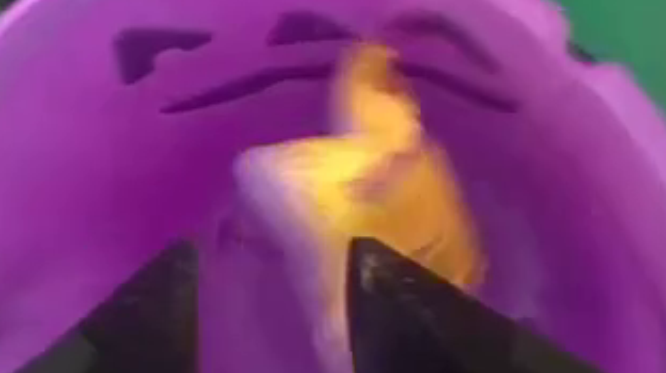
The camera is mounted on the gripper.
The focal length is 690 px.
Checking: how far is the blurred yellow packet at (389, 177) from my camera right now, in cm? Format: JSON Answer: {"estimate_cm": 13.7}
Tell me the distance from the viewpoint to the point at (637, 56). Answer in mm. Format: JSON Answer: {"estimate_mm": 230}
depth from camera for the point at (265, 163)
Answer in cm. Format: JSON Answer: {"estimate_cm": 13.9}
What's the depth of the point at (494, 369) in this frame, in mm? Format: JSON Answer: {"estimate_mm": 70}
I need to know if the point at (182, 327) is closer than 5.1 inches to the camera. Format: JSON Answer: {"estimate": true}
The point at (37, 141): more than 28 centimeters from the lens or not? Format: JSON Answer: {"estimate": false}
